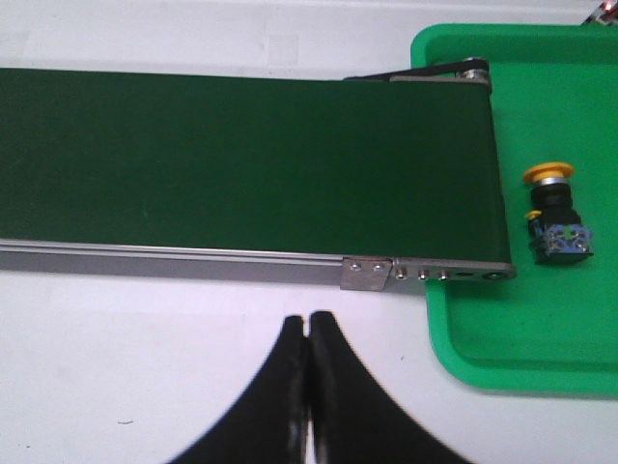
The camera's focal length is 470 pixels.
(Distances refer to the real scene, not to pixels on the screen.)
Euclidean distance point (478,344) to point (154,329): 245 millimeters
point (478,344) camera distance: 354 millimeters
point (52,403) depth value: 344 millimeters
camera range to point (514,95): 448 millimeters
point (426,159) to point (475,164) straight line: 35 millimeters
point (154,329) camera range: 366 millimeters
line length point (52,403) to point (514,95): 463 millimeters
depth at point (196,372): 353 millimeters
